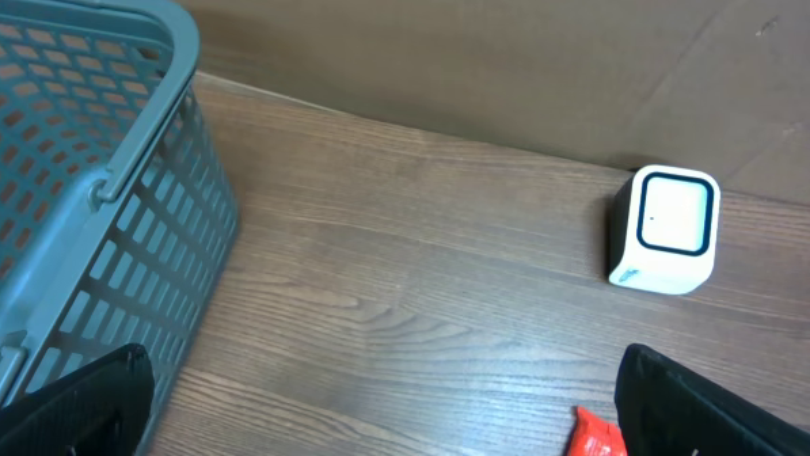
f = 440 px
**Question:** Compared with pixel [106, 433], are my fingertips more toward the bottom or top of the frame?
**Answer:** top

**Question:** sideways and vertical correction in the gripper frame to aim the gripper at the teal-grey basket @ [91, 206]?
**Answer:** left: 18.0 centimetres / down: 4.5 centimetres

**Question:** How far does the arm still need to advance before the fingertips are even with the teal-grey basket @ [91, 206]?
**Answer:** 17.8 centimetres

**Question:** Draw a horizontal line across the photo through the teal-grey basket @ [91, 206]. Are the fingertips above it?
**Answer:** no

